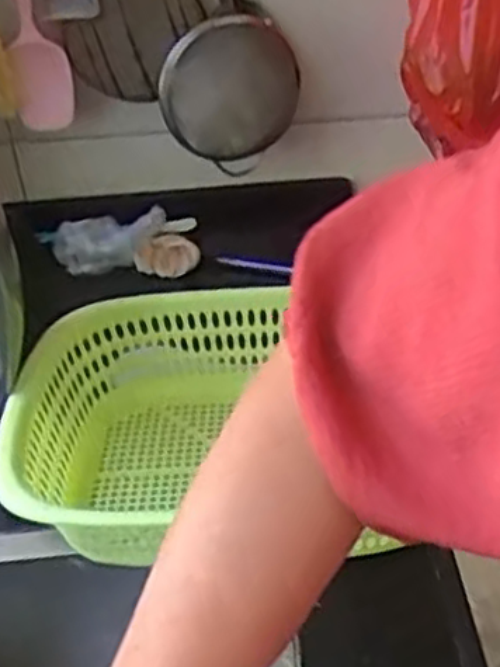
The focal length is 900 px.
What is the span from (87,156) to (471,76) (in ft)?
1.42

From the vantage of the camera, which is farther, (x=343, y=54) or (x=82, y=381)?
(x=343, y=54)

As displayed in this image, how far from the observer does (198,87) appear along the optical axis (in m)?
0.85

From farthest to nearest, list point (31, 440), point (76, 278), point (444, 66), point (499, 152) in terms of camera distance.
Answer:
point (76, 278) → point (444, 66) → point (31, 440) → point (499, 152)

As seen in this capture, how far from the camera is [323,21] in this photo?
91.7 cm

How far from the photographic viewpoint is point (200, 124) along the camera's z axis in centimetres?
86.7

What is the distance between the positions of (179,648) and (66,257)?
2.076 feet

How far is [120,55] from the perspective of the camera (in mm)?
836

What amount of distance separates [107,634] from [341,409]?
410 mm

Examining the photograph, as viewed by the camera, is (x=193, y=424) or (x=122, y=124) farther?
(x=122, y=124)

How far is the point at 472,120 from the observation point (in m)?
0.71

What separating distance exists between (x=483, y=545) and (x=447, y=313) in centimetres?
9.7

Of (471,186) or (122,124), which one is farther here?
(122,124)

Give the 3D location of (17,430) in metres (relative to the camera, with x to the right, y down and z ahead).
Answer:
(-0.154, 0.064, 0.613)

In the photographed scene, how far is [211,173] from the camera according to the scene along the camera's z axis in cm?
99.6

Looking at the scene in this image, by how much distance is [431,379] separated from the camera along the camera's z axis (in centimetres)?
32.2

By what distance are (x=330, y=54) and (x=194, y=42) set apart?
16.1 centimetres

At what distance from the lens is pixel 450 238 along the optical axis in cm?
31.2

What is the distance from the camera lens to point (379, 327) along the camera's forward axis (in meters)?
0.34

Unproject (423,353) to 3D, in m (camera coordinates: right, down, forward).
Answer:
(0.063, 0.007, 0.322)

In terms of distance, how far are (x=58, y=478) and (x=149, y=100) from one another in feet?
1.34

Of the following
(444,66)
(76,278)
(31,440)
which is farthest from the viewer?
(76,278)

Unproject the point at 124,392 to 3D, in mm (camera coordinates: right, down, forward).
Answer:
(-99, 47, 725)
